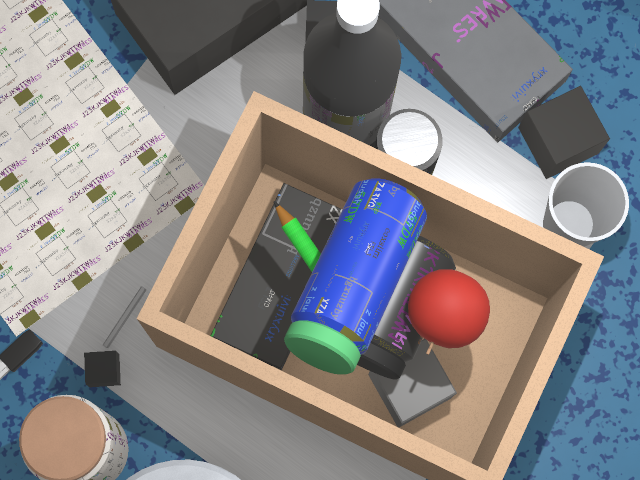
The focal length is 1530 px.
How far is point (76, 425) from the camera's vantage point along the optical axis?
116.3cm

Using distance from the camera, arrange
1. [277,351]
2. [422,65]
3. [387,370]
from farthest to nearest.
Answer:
[422,65] > [277,351] > [387,370]

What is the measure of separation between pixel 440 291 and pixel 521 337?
18.7 cm

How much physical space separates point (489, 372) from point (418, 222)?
20.3 cm

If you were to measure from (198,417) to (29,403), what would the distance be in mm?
146

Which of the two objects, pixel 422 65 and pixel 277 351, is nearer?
pixel 277 351

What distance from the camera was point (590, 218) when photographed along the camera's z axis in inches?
53.20

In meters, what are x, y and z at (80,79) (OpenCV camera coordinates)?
(-0.215, -0.144, 1.373)

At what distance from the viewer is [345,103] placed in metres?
1.181

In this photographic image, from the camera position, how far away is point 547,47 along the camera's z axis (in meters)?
1.345

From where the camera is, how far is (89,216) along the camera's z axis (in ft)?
4.425

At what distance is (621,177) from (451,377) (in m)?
0.237

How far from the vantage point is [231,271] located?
1.338 m

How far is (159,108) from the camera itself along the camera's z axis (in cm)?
136.9

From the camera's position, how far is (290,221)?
1209 millimetres

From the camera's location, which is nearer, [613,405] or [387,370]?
[387,370]

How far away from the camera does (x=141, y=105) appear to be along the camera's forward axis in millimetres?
1369

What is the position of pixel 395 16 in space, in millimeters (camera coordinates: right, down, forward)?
(66, -197, 1349)

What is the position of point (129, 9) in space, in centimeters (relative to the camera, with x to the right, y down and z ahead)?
(-16.3, -19.7, 131.1)

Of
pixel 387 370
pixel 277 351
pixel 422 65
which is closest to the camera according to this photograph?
pixel 387 370

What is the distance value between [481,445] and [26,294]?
41.4 centimetres

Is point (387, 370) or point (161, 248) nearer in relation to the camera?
point (387, 370)

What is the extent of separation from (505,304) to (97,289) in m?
0.356
